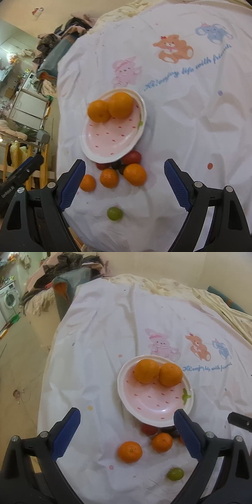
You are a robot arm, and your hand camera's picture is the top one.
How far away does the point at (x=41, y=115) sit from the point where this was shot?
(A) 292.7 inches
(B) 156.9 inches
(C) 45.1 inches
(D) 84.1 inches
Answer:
(D) 84.1 inches
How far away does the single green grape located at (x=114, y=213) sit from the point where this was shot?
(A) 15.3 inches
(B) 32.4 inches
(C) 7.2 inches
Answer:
(C) 7.2 inches
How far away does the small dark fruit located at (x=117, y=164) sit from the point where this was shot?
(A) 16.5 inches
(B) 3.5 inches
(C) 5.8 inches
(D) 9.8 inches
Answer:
(D) 9.8 inches
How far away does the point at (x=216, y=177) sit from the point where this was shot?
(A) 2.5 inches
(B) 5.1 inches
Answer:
(B) 5.1 inches
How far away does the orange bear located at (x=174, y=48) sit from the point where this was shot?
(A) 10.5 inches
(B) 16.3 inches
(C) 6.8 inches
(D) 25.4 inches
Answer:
(A) 10.5 inches
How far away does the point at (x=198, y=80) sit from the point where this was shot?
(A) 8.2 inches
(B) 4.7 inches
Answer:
(A) 8.2 inches
